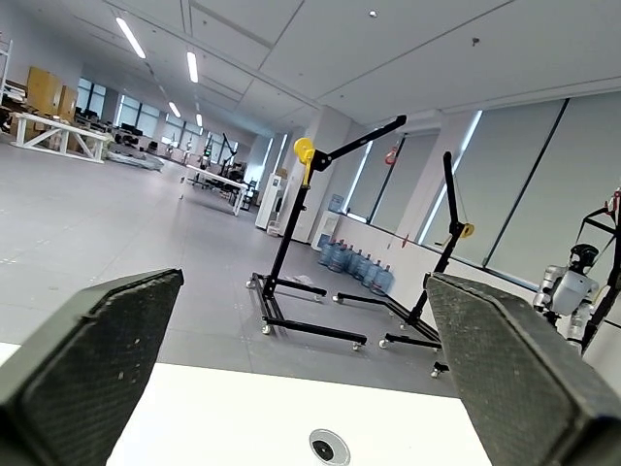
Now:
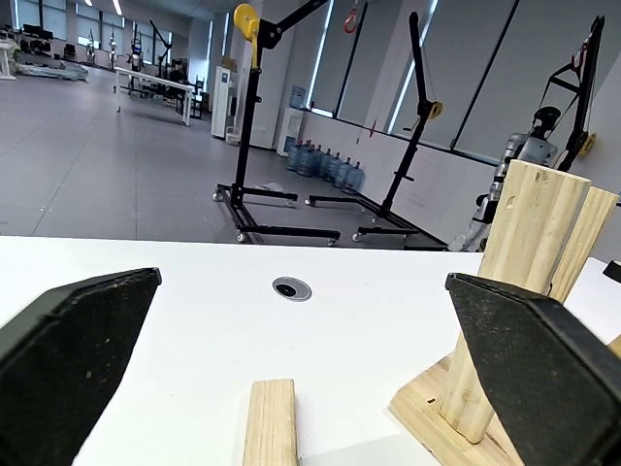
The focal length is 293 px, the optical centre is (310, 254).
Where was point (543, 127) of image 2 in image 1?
[582, 263]
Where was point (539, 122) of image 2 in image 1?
[576, 257]
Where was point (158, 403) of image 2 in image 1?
out of view
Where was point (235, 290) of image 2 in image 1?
[272, 446]
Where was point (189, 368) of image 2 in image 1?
out of view
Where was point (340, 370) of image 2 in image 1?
out of view
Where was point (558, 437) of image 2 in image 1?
on the gripper
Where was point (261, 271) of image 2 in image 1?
[299, 418]
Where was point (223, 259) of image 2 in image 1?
[262, 398]
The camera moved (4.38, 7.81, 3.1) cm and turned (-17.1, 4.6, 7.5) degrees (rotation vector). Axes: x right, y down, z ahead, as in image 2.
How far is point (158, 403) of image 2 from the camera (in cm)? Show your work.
Same point in image 1: out of view, so can't triangulate
Depth ≈ 23.1 cm
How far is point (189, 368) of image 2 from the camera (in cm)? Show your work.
Same point in image 1: out of view, so can't triangulate
Depth ≈ 26.5 cm
